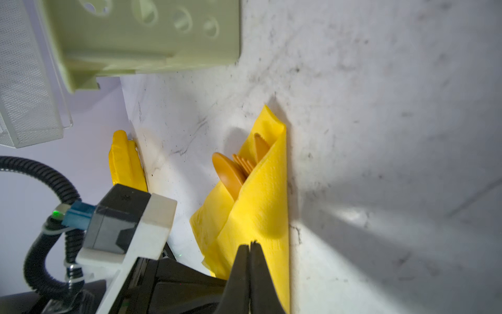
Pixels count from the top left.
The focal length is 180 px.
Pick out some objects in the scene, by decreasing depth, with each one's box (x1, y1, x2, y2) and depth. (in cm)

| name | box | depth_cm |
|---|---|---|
| folded yellow cloth | [109, 130, 147, 192] | 42.9 |
| orange spoon | [212, 153, 246, 200] | 12.0 |
| folded yellow cloth | [190, 106, 290, 313] | 10.4 |
| orange spoon | [254, 133, 270, 163] | 10.3 |
| light green plastic basket | [37, 0, 240, 93] | 5.9 |

